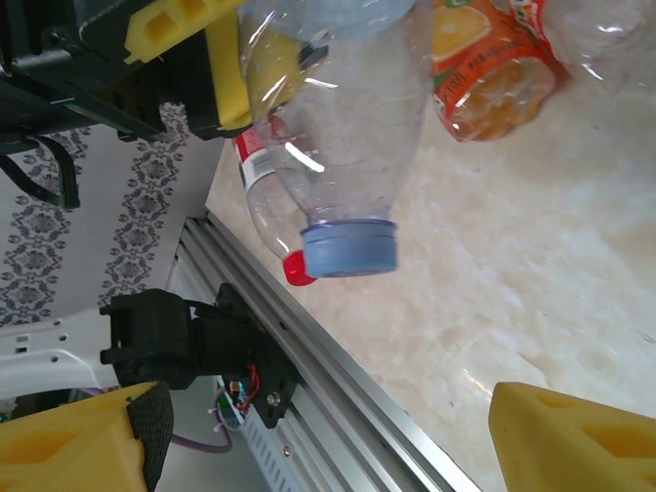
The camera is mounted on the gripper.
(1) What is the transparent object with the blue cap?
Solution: It is a clear plastic bottle.
(2) Is the surface at column 525, row 151 more in the foreground than the surface at column 650, row 235?
Solution: nope
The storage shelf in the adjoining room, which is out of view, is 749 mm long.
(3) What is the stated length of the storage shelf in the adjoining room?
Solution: The storage shelf is stated to be 749 mm long.
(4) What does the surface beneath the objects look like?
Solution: A beige, marble-patterned surface
(5) How far does the orange-label bottle located at column 487, row 62 lie from the point of view of this shot, in centimeters? A rough figure will do. Leave out the unit.
Solution: 21
(6) From the camera, how far is the aluminium rail located at column 338, row 400, in centimeters? A rough figure will do. Leave out the unit.
Solution: 35
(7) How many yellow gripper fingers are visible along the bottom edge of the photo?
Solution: Two yellow fingers
